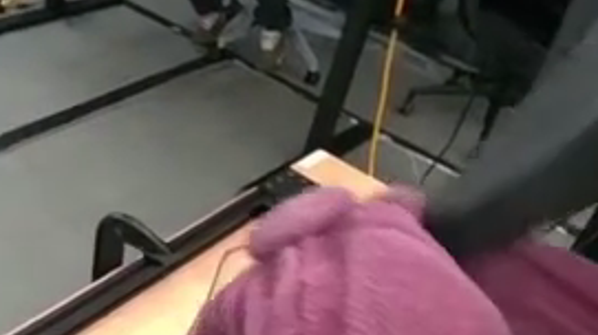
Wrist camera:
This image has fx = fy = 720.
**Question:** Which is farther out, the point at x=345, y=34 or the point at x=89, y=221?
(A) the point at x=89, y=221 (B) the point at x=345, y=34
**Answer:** B

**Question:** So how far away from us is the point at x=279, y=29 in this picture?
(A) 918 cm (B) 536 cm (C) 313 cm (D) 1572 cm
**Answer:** C

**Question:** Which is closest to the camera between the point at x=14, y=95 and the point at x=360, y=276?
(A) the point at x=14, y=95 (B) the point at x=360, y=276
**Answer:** B

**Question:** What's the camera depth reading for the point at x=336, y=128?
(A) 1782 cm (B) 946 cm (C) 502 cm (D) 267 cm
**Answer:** D

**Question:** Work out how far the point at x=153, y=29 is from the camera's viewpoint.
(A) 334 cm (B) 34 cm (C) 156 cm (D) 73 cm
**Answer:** A

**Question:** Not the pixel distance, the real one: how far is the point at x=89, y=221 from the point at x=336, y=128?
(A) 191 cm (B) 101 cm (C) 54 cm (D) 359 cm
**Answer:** B

